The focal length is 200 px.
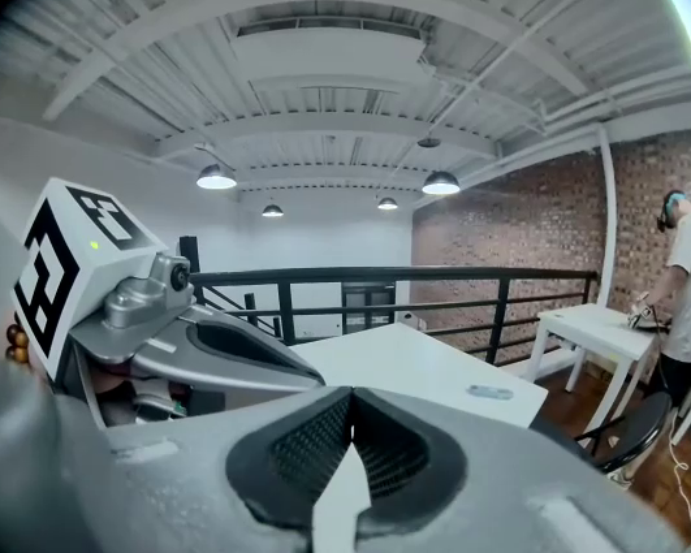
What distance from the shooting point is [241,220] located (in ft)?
18.093

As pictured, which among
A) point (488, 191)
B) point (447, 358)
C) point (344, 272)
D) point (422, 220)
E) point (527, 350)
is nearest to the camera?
point (447, 358)

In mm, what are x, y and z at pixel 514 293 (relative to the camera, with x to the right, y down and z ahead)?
(2572, 229, 2414)

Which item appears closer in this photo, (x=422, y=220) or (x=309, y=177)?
(x=309, y=177)

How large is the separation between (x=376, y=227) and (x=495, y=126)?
13.900 feet

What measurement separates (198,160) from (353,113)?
10.015 feet

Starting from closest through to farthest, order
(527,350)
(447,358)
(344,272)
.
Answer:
(447,358) → (344,272) → (527,350)

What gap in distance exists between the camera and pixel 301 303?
20.266 feet

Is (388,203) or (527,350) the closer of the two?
(527,350)

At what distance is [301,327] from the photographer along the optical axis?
6.221 meters

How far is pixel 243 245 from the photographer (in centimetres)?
572.4

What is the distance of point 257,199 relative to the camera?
5.555 meters

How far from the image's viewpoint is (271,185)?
527.3 centimetres

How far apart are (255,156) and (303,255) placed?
3145 millimetres

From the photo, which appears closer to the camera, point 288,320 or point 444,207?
point 288,320

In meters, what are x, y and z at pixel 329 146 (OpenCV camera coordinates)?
(-0.298, -2.394, 3.271)

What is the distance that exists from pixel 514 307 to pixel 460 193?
2.569m

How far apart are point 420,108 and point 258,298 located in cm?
578.7

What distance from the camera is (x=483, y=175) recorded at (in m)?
2.869

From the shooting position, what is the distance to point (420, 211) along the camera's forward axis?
18.128ft

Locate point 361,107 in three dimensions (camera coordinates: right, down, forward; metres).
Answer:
(0.187, -2.240, 2.159)

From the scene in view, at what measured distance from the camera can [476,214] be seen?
3.218 m

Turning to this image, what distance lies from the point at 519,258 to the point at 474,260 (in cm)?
106.7
